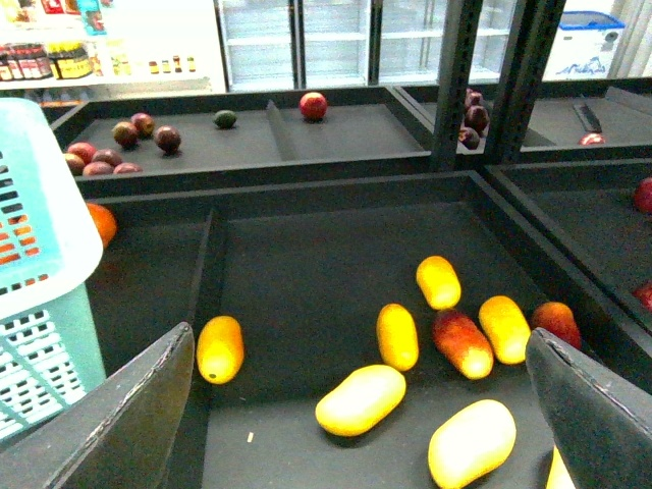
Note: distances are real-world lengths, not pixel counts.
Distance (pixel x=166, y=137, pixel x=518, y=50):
994 mm
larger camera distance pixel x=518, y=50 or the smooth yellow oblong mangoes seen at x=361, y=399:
Pixel x=518, y=50
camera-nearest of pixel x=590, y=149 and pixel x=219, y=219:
Pixel x=219, y=219
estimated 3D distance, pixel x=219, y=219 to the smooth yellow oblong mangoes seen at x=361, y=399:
544 mm
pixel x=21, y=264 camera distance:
483 mm
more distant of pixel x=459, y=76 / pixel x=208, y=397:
Pixel x=459, y=76
